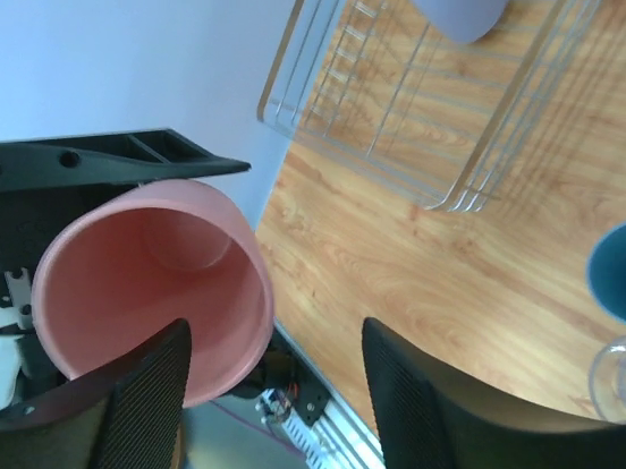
Putting the blue cup at <619, 256> and the pink cup at <166, 253> in a lunchbox without changing their sideways order in the image, on which side does the pink cup at <166, 253> end up: right or left?
(a) right
(b) left
b
Suppose someone pokes the blue cup at <619, 256> so it slides right in the picture; does it go toward the centre or away from the centre of the frame?
(a) away from the centre
(b) toward the centre
a
Would the pink cup at <166, 253> mostly fit inside a crop of the image's right half?
(a) yes
(b) no
b
